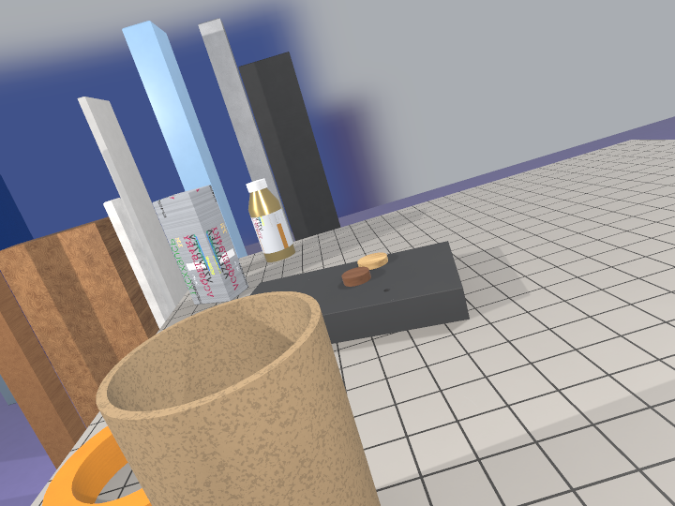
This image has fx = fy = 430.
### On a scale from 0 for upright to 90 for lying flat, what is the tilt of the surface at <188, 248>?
0 deg

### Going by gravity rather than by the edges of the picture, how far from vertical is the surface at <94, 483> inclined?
0 deg

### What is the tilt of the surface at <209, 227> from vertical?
0 deg

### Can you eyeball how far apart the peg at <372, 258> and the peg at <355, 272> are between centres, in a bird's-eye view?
4cm

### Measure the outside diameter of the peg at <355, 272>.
3cm

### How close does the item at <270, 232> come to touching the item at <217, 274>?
9cm

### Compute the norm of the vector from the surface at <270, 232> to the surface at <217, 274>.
14cm

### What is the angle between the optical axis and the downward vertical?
74 deg

